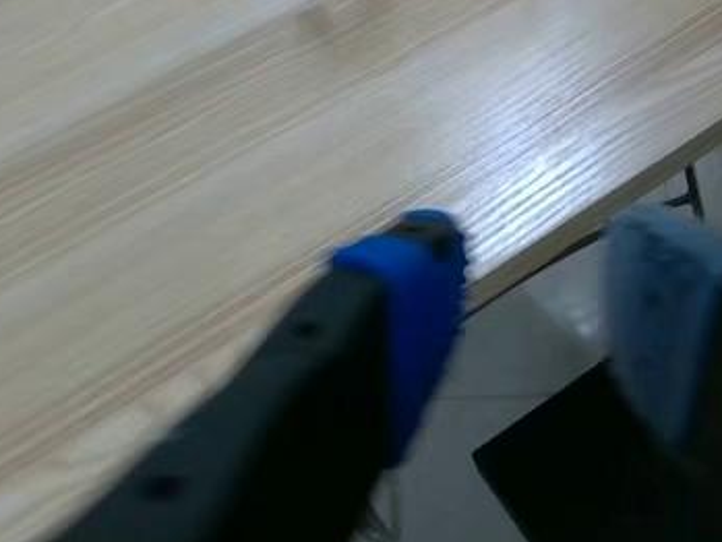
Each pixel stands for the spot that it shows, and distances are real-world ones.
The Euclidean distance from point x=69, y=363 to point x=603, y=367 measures 31.8 centimeters.
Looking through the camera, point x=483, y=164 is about 33.2 centimeters away.
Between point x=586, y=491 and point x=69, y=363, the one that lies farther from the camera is point x=586, y=491.
